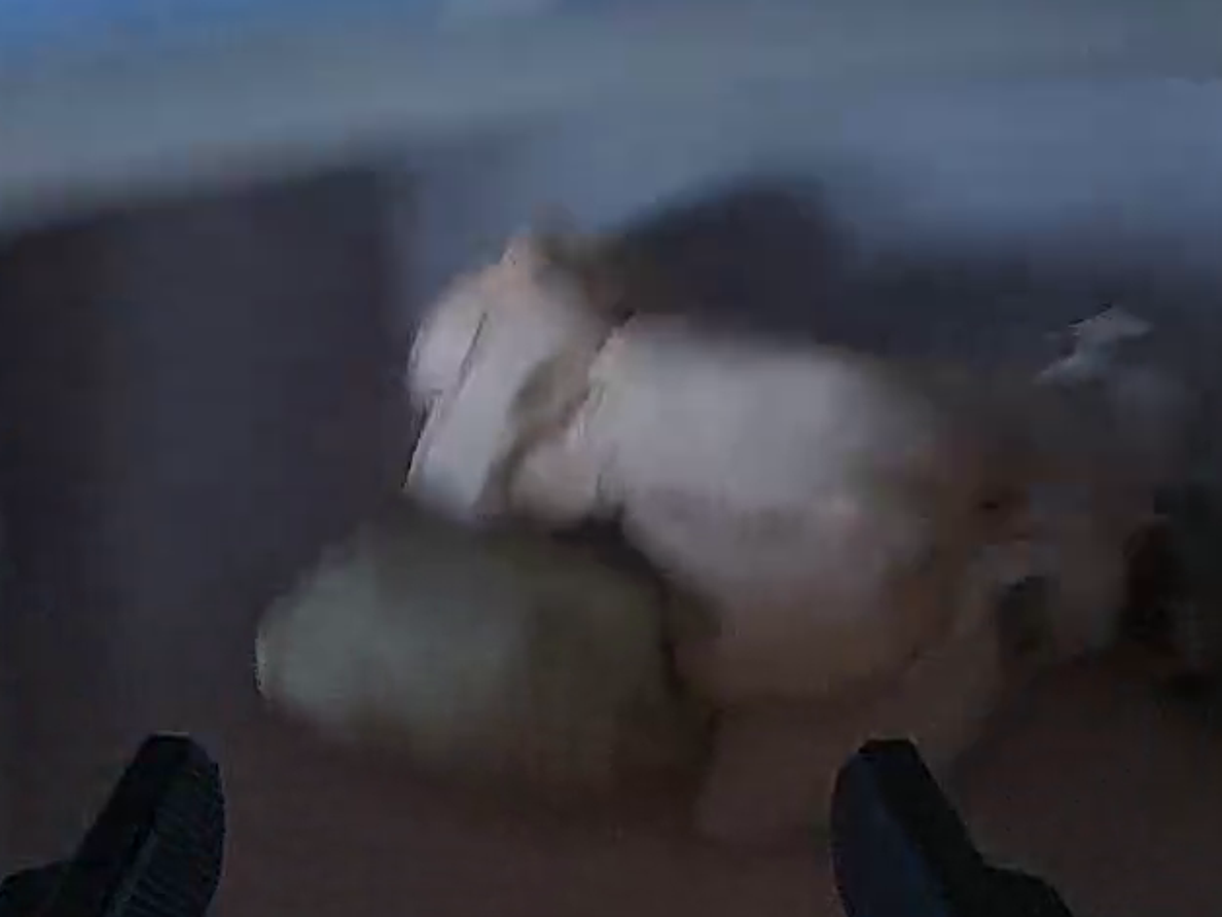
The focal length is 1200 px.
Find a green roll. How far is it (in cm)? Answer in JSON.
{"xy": [475, 651], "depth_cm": 24.8}
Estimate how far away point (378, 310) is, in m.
0.31
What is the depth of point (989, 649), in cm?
24.5
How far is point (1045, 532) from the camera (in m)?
0.24
